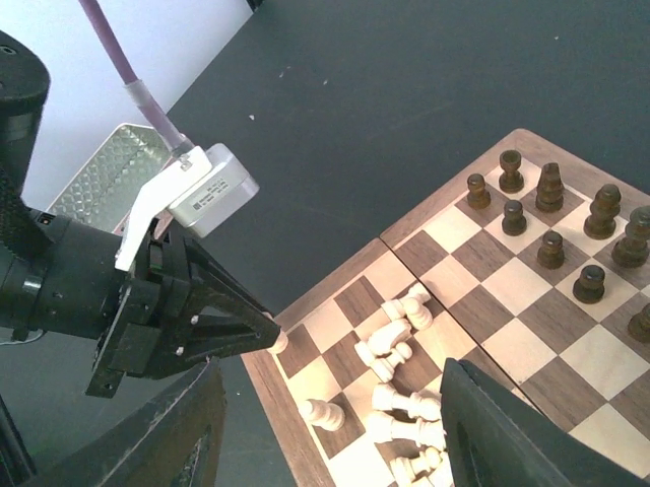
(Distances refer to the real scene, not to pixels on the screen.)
Between point column 543, row 142 and point column 236, row 257, the distance is 29.0 centimetres.
Point column 236, row 257 sits 40.5 centimetres from the camera.
The camera is separated from point column 240, row 122 by 53.3 centimetres.
The z-distance from the camera to point column 543, row 142 is 29.6 centimetres.
Out of point column 538, row 426 and point column 549, row 227, closest to the camera is point column 538, row 426.
Point column 534, row 339 appears at a camera distance of 23.1 centimetres.
Point column 549, row 227 and point column 79, row 427 are 44.3 centimetres apart.
The distance from the camera to point column 79, row 427 comes out to 37.8 centimetres.
